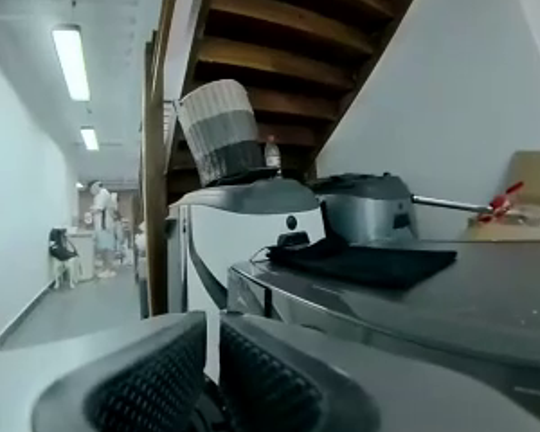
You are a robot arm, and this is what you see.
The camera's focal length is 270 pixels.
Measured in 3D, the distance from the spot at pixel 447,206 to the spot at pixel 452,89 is 0.9 m.
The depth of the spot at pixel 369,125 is 1.9 m.
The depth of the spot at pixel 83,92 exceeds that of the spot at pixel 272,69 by 0.7 m.
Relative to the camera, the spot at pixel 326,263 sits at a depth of 0.6 m.
